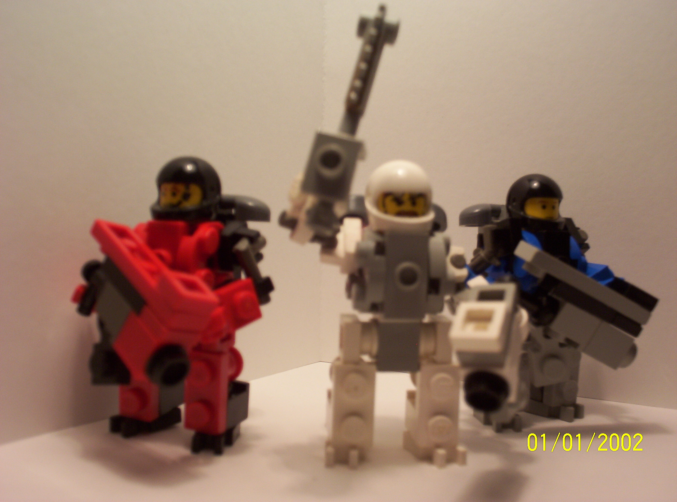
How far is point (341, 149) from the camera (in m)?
0.117
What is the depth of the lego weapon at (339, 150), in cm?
12.2
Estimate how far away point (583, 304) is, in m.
0.149
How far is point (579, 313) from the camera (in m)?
0.149
